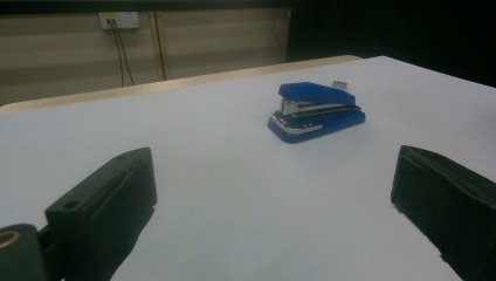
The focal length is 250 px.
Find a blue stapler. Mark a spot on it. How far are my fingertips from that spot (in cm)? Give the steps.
Where the fingertips would meet: pixel (269, 157), depth: about 11.4 cm
Blue stapler: pixel (319, 110), depth: about 32.3 cm
Ahead = object depth - fingertip depth = 32.3 - 11.4 = 20.9 cm
Right of the fingertips: about 8.1 cm
Down from the fingertips: about -4.6 cm
Distance = sqrt(ahead^2 + right^2 + down^2) = sqrt(20.9^2 + 8.1^2 + (-4.6)^2) = 22.9 cm
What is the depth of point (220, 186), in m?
0.240
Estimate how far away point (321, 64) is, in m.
0.635
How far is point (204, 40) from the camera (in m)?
1.546
